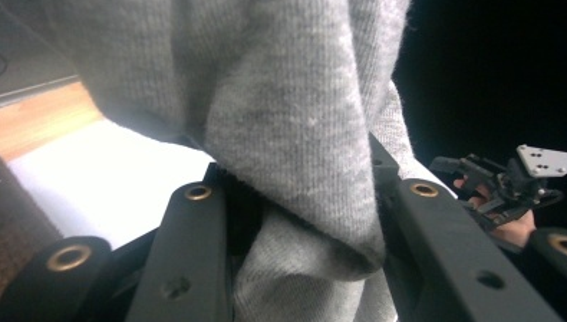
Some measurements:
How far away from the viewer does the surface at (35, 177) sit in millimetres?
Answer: 376
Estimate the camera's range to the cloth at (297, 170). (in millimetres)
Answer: 69
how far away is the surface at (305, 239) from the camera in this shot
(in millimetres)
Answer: 79
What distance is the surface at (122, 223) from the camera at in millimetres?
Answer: 381
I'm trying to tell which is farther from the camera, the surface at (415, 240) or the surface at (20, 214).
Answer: surface at (20, 214)
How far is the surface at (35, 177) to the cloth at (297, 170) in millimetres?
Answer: 436
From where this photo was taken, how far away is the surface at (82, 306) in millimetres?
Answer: 49
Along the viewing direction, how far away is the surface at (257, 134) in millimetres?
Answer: 70
